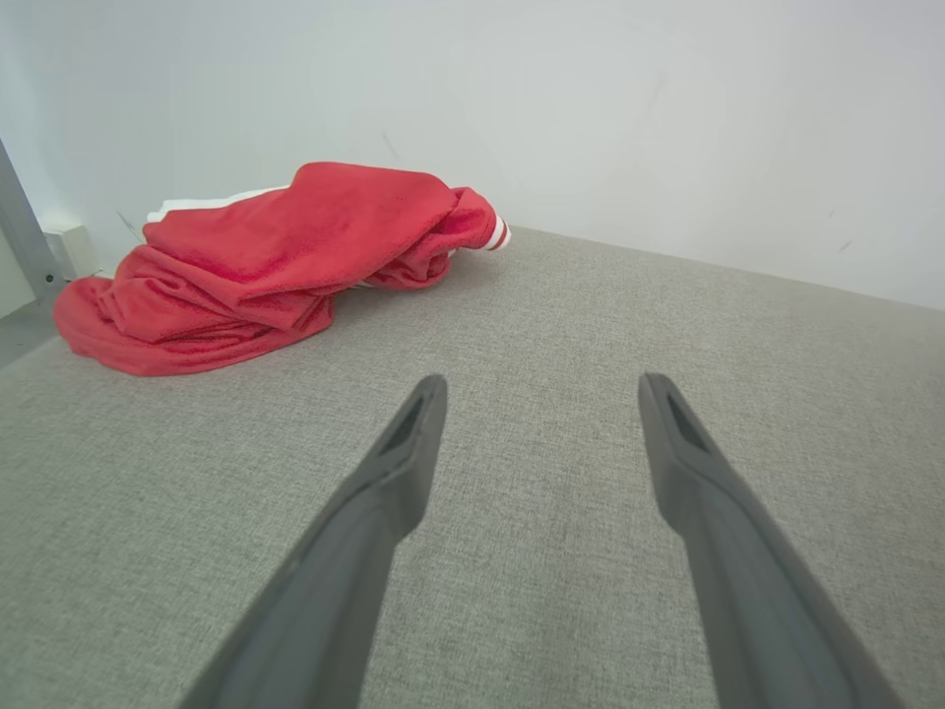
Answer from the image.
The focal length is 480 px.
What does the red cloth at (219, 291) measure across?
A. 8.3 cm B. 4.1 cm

A.

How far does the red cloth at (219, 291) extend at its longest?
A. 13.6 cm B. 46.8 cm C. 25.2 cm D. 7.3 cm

C.

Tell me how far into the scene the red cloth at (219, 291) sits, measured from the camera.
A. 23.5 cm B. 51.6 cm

A.

